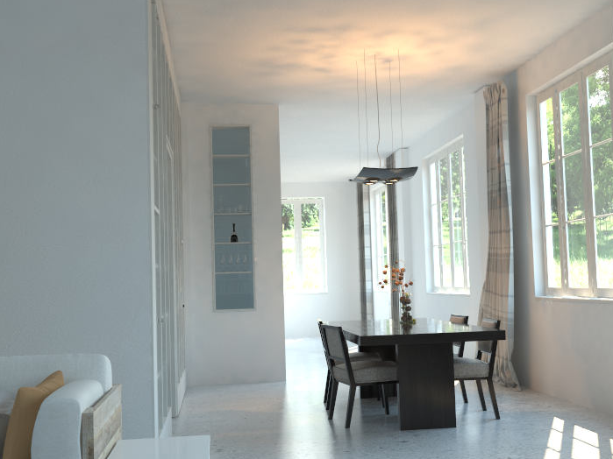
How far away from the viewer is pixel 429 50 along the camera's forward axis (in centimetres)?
715

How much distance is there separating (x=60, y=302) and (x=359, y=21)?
3.41m

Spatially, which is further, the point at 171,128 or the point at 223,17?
the point at 171,128

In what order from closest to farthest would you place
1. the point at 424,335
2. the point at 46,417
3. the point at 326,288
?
the point at 46,417 → the point at 424,335 → the point at 326,288

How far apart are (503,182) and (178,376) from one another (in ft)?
12.2

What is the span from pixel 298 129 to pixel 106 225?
6.55 m

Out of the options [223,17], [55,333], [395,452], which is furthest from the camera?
[223,17]

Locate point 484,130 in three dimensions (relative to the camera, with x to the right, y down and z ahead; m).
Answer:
(1.96, -1.09, 8.53)

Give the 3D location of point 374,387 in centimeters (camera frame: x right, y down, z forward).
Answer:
(65, 152, 744)

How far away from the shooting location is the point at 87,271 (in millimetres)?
4327

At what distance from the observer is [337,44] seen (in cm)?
690

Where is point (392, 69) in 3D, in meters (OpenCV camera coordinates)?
(0.86, -1.60, 7.78)

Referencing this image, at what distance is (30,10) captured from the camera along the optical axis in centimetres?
440

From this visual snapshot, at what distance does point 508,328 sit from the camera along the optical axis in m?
7.66

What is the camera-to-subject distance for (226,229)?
8.99 meters

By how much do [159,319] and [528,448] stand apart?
253 cm

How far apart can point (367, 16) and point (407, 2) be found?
408 millimetres

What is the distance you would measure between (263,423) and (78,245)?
2.61 m

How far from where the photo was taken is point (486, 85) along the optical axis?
28.0 feet

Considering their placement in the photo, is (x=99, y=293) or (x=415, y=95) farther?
(x=415, y=95)

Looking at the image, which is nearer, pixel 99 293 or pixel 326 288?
pixel 99 293

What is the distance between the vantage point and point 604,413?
6224 mm

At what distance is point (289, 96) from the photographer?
8.81m
